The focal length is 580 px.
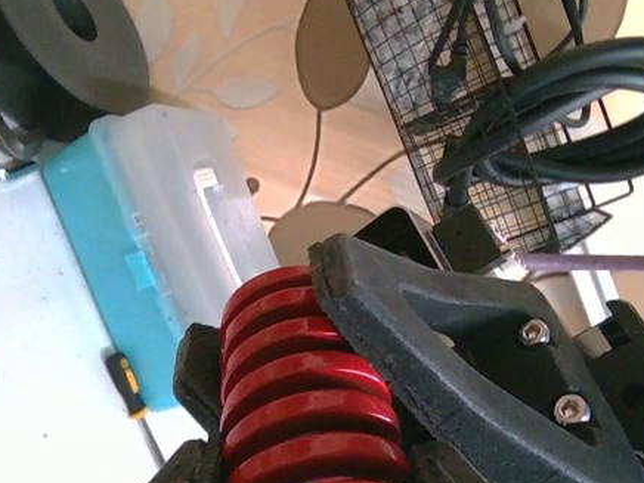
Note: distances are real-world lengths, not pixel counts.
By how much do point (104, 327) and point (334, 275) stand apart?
47.0 cm

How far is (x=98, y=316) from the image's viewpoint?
0.509 m

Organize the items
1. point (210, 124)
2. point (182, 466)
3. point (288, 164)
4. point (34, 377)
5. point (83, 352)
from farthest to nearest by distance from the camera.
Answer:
point (288, 164)
point (210, 124)
point (83, 352)
point (34, 377)
point (182, 466)

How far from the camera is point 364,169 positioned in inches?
22.73

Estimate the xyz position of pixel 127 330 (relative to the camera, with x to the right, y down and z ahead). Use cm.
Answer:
(-17.0, 7.8, 50.1)

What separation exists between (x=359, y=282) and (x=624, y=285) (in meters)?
0.515

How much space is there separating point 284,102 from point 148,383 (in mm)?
303

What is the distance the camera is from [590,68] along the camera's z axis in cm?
34.1

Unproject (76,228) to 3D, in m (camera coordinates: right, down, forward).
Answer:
(-0.215, -0.011, 0.503)

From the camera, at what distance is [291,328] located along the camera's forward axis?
9.7 cm

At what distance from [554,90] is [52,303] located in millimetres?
405

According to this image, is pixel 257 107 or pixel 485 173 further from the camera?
pixel 257 107

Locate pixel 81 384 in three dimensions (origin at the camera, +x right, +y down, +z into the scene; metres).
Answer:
(-0.196, 0.117, 0.462)

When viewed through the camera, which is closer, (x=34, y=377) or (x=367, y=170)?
(x=34, y=377)

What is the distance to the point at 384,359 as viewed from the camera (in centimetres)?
8.9

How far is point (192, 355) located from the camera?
0.111m

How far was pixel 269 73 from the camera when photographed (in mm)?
592

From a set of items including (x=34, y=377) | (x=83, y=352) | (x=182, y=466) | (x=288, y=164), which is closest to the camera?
(x=182, y=466)

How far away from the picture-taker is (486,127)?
38.8cm

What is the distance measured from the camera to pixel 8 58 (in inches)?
18.14

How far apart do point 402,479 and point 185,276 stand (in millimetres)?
413

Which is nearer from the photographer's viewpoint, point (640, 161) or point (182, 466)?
point (182, 466)

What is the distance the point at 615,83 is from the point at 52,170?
17.31 inches
